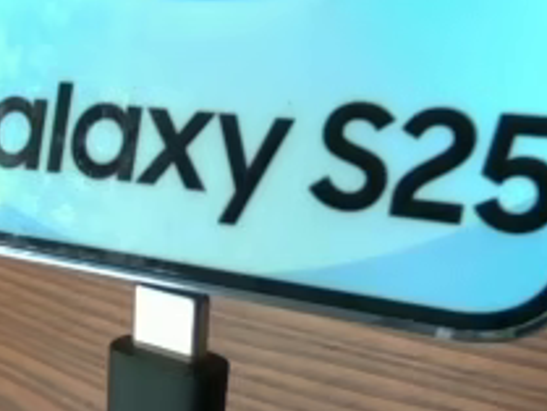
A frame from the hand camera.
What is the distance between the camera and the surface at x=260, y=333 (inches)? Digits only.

15.6

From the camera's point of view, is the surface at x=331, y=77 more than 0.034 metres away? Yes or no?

yes

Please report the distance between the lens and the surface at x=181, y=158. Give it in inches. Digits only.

3.0

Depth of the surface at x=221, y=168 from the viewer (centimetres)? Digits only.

7.6

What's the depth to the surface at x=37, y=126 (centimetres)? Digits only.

8.4

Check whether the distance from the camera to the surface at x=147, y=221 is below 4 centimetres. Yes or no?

no

